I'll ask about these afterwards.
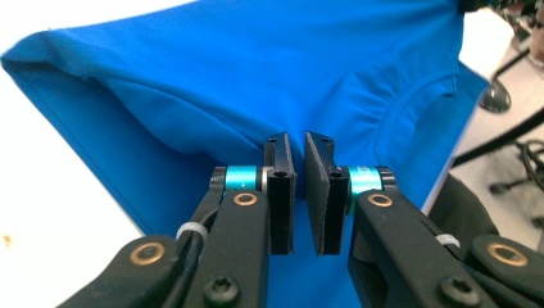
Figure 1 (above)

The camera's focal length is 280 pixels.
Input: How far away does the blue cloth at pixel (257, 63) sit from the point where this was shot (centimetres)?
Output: Approximately 18.7 centimetres
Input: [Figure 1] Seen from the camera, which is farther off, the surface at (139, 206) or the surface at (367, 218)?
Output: The surface at (139, 206)
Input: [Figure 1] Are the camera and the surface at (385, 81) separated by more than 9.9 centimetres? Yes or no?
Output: Yes
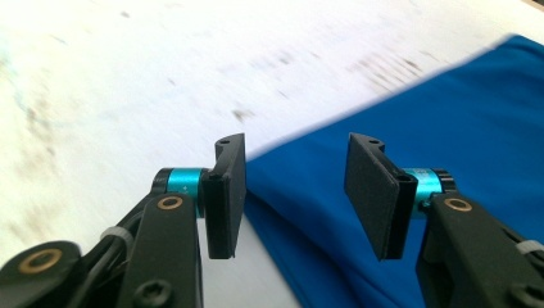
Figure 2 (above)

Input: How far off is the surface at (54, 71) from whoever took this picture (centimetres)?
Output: Approximately 19.6 centimetres
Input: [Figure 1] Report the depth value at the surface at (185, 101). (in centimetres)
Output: Approximately 14.1 centimetres
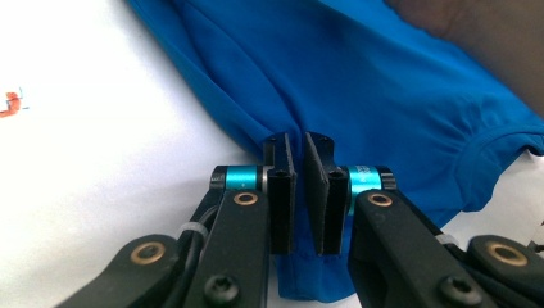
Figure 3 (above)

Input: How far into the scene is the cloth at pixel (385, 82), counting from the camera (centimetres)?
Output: Approximately 17.1 centimetres
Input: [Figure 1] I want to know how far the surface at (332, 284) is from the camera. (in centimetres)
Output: Approximately 14.3 centimetres
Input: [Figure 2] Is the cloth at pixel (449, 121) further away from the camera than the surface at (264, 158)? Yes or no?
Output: Yes
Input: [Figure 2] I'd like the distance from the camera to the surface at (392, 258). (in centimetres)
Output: Approximately 8.3 centimetres
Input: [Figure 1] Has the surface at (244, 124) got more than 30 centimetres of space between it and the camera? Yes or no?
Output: No
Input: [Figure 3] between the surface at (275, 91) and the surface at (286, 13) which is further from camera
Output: The surface at (286, 13)
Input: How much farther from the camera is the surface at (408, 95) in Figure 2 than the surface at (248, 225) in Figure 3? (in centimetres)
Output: 16.8 centimetres
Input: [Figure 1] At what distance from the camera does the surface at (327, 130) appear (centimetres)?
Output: Approximately 17.3 centimetres
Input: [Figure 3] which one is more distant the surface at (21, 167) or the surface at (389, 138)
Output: The surface at (389, 138)
